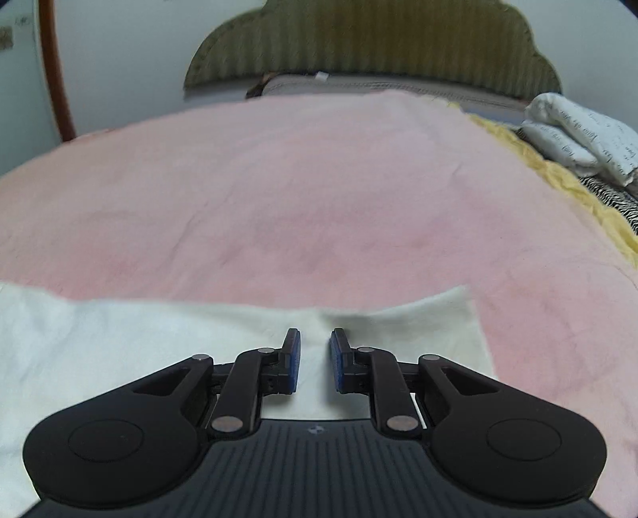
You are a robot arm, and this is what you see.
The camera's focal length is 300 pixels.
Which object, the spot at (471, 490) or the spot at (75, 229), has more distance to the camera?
spot at (75, 229)

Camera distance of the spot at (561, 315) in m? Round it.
0.14

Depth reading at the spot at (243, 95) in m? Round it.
1.10

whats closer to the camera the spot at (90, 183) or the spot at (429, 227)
spot at (429, 227)

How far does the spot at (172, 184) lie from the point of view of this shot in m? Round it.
0.27

